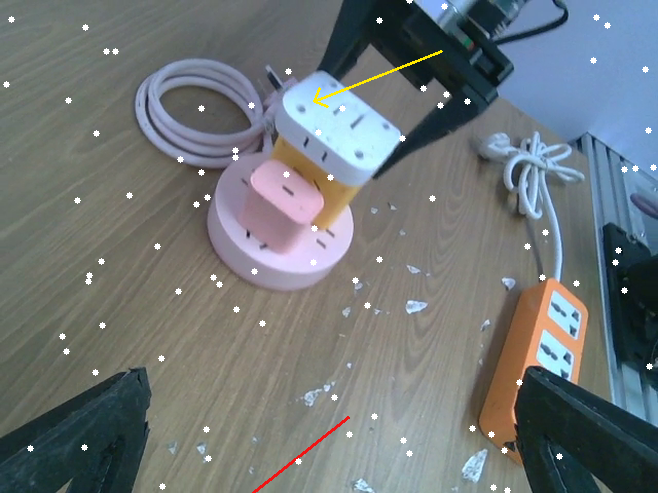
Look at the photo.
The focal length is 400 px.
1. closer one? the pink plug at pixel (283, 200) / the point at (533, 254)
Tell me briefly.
That would be the pink plug at pixel (283, 200).
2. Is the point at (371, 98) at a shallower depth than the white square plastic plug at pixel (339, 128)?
No
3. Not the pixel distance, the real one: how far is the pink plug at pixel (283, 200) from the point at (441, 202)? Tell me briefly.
About 8.9 inches apart.
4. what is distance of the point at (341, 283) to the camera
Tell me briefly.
11.9 inches.
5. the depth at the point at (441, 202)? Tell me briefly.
I'd say 15.8 inches.
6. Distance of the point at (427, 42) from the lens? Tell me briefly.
9.1 inches, roughly.
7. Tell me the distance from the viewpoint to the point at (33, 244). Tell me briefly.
I'd say 9.0 inches.
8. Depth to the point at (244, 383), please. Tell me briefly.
9.4 inches or so.
